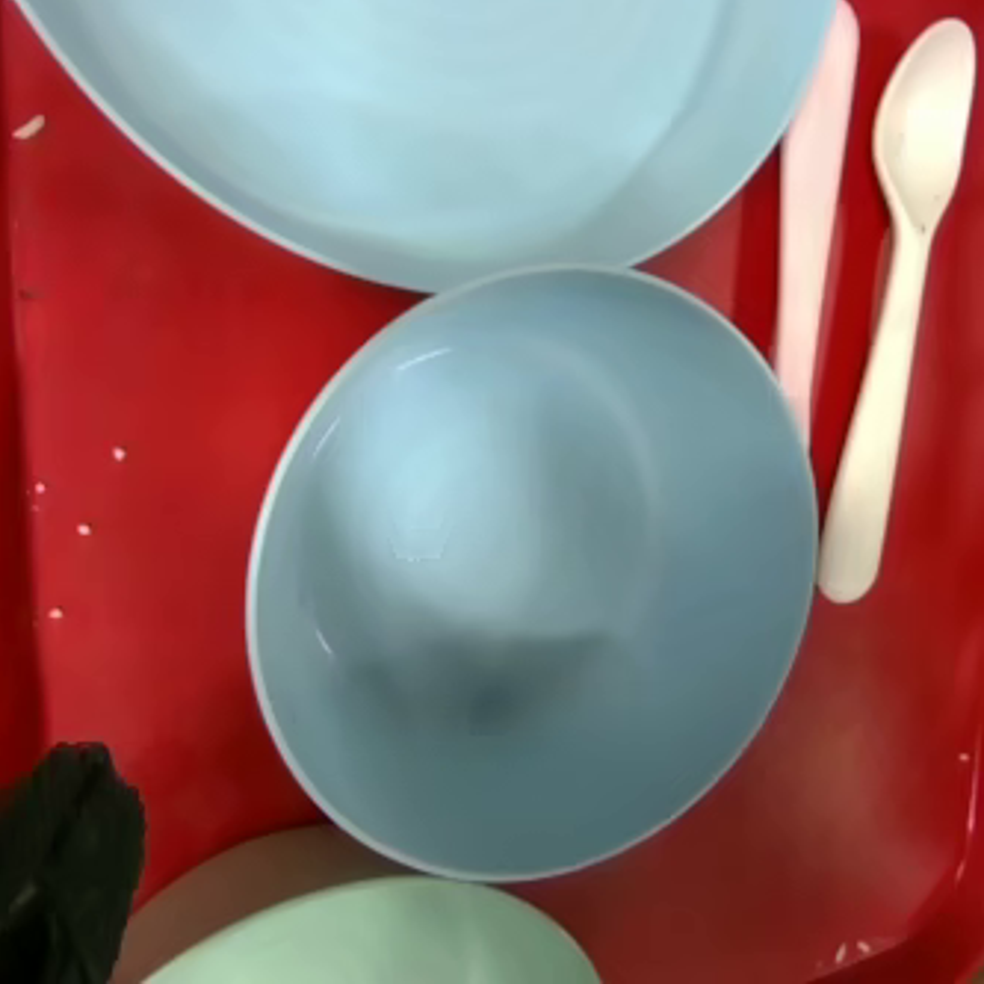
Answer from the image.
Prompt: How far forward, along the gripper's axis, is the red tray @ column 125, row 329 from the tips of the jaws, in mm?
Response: The forward offset of the red tray @ column 125, row 329 from the gripper's fingertips along the gripper's axis is 104 millimeters.

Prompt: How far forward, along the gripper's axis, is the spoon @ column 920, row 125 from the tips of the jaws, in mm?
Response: The forward offset of the spoon @ column 920, row 125 from the gripper's fingertips along the gripper's axis is 198 millimeters.

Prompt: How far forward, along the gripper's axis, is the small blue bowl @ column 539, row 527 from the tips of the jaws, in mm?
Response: The forward offset of the small blue bowl @ column 539, row 527 from the gripper's fingertips along the gripper's axis is 121 millimeters.

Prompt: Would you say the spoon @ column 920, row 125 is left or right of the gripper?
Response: With the gripper as reference, the spoon @ column 920, row 125 sits to the right.

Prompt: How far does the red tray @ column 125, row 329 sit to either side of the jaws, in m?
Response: The lateral shift required before the jaws line up with the red tray @ column 125, row 329 is 0.086 meters to the left.

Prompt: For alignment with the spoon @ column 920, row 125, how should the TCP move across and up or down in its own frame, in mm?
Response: The sideways and vertical offset from the gripper's axis to the spoon @ column 920, row 125 is 92 millimeters to the right and 39 millimeters up.

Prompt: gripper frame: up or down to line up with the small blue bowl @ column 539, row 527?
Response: To aim directly at the small blue bowl @ column 539, row 527, the end effector must shift, in its own frame, down.

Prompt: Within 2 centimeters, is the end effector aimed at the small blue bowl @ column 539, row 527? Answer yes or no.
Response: No

